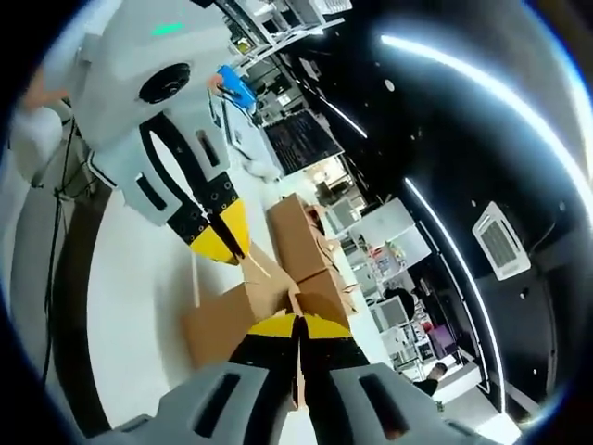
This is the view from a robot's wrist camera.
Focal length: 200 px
Find the depth of the point at (x=174, y=111).
a) 0.082 metres
b) 0.117 metres
c) 0.058 metres
a)
In the actual world, the point at (x=181, y=107) is how far from the point at (x=142, y=225)?
a) 0.018 metres
b) 0.068 metres
c) 0.035 metres
d) 0.132 metres
d)
the depth at the point at (x=142, y=225)?
a) 0.077 metres
b) 0.040 metres
c) 0.149 metres
d) 0.021 metres
c)
Which would the camera see as farther away: the point at (x=296, y=96) or the point at (x=166, y=128)?
a) the point at (x=296, y=96)
b) the point at (x=166, y=128)
a)
depth check: the point at (x=181, y=107) beyond the point at (x=368, y=94)?
a) No
b) Yes
a)
